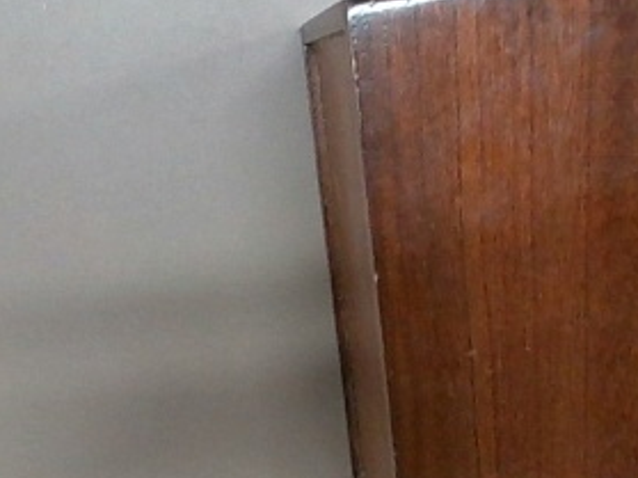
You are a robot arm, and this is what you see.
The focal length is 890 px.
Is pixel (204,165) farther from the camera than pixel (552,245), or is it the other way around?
Pixel (204,165) is farther.
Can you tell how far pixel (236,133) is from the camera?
Depth: 565 millimeters.
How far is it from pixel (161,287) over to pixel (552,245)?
The distance is about 281 millimeters.
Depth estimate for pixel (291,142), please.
That's 569 millimeters.
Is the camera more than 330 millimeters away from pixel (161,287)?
Yes.
